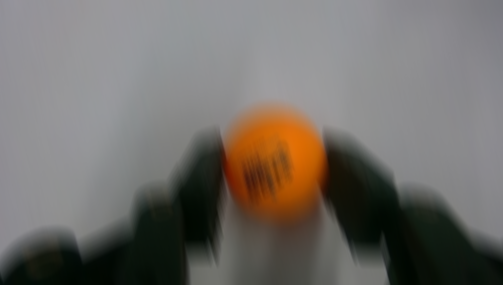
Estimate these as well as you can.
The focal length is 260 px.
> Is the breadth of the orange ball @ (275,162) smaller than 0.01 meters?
no
